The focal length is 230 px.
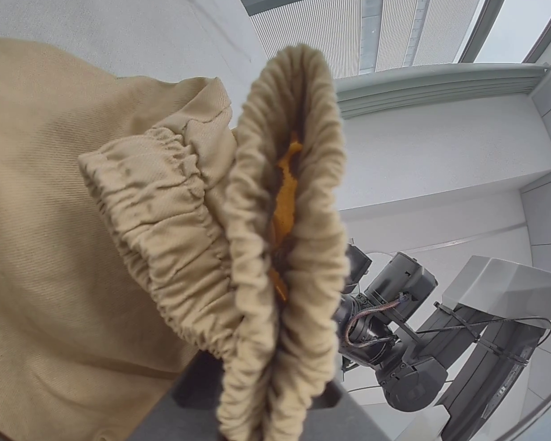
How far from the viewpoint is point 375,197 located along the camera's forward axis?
174.9 centimetres

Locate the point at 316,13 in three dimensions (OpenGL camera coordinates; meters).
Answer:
(0.253, 1.100, -0.954)

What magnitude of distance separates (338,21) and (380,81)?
0.547 meters

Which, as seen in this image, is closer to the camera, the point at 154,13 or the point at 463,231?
the point at 154,13

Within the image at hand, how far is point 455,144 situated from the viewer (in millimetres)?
1596

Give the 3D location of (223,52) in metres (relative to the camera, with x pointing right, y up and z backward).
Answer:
(-0.114, 0.390, -0.446)

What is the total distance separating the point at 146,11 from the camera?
0.191 m

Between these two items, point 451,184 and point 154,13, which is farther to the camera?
point 451,184

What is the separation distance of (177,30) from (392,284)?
443 millimetres

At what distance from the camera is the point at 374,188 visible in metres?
1.747

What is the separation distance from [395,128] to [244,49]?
5.003ft

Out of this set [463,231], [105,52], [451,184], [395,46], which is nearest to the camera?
[105,52]

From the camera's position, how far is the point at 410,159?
1.680m

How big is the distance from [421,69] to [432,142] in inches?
23.63

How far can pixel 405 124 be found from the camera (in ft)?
5.515

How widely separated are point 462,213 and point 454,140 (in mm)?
839

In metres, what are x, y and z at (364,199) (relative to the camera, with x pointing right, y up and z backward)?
(0.702, 0.156, -1.768)

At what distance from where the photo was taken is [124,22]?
0.526 feet

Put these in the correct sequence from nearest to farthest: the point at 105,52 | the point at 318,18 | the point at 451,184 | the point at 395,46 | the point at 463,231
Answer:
the point at 105,52 → the point at 318,18 → the point at 395,46 → the point at 451,184 → the point at 463,231

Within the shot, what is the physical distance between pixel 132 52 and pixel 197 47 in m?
0.194

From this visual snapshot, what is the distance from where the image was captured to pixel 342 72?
1.423 meters

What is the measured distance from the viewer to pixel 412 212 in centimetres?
214.6

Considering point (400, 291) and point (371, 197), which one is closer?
point (400, 291)
